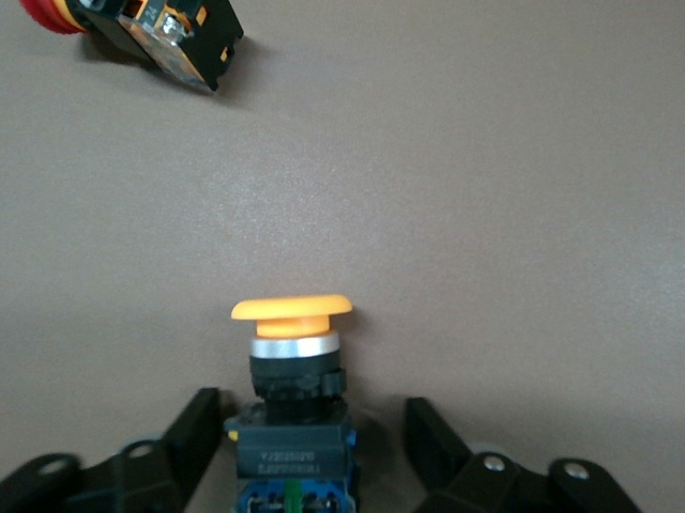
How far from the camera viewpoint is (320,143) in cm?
16.7

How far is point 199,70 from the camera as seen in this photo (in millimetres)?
156

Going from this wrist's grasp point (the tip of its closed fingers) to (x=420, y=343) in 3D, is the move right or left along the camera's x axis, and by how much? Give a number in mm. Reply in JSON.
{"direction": "right", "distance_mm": 38}

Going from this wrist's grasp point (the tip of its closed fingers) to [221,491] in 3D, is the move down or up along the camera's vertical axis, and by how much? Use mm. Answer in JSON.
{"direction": "down", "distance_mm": 27}

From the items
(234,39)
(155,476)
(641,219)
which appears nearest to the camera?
(155,476)

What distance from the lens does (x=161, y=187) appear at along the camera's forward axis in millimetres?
171

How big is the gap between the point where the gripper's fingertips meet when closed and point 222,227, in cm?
8.2

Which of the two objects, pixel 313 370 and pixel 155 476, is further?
pixel 313 370

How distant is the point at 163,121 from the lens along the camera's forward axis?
175 mm

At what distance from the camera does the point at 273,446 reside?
122 millimetres

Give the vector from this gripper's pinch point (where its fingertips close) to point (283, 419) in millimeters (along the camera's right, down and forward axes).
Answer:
(-8, -10, -37)

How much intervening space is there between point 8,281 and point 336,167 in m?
0.145

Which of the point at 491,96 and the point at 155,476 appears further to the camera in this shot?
the point at 491,96

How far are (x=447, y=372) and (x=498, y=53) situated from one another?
0.127 meters

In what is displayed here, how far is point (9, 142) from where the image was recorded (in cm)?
18.0

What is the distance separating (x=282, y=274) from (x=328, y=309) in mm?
36

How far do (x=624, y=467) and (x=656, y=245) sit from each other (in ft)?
0.258

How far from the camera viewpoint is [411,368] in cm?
15.2

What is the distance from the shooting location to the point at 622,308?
0.482 feet

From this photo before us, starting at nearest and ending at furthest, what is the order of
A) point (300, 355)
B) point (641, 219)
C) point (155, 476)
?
1. point (155, 476)
2. point (300, 355)
3. point (641, 219)

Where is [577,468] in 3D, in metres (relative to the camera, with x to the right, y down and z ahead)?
(0.059, 0.053, 0.104)

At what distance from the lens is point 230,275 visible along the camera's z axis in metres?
0.163

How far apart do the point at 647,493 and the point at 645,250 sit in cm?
8.3

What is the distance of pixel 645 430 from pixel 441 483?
9.0 cm

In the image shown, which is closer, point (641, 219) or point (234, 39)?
point (641, 219)

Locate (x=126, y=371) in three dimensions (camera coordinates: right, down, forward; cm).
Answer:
(-8.6, 4.5, 16.2)

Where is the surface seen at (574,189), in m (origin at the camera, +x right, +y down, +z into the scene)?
(0.086, -0.026, 0.155)
